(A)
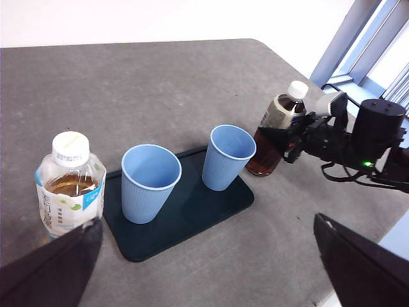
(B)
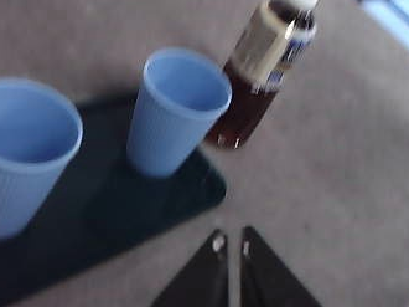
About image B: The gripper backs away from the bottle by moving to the left.
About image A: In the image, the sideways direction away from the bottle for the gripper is right.
